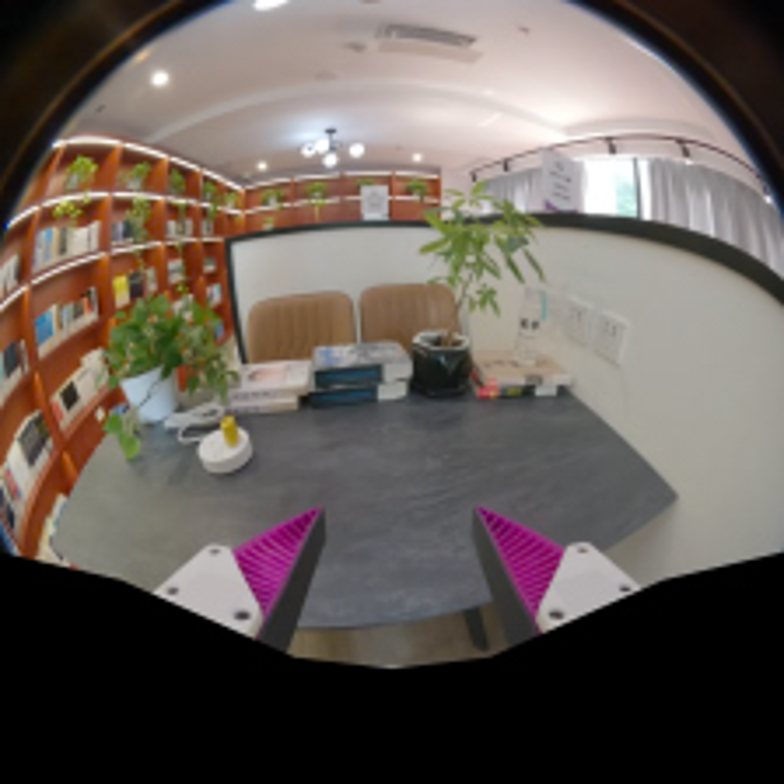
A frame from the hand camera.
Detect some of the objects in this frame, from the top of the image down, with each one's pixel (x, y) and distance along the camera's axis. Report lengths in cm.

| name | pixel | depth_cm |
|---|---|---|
| green potted plant | [414, 187] | 409.2 |
| green potted plant | [316, 194] | 388.1 |
| brown leather chair | [400, 313] | 121.9 |
| brown leather chair | [278, 327] | 106.4 |
| green potted plant | [152, 341] | 48.1 |
| book | [365, 362] | 63.3 |
| black plant pot | [435, 369] | 63.7 |
| book | [502, 369] | 68.1 |
| book | [393, 390] | 65.6 |
| white plant pot | [152, 397] | 54.6 |
| yellow cylindrical object | [229, 428] | 45.3 |
| white round device | [215, 453] | 44.3 |

